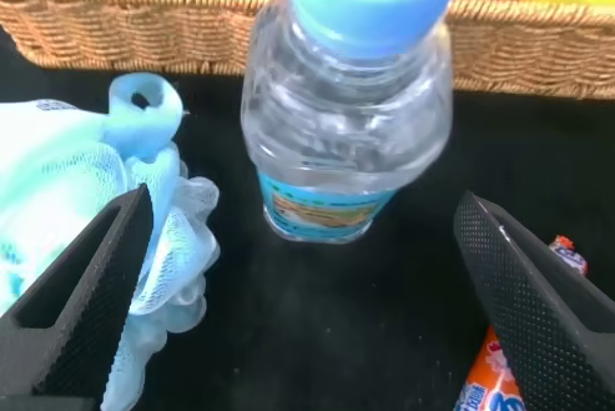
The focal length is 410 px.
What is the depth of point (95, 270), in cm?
9.2
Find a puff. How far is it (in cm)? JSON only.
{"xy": [1, 206], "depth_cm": 13.8}
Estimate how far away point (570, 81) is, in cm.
22.7
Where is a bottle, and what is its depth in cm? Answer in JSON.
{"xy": [351, 119], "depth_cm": 10.3}
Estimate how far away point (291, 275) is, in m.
0.222
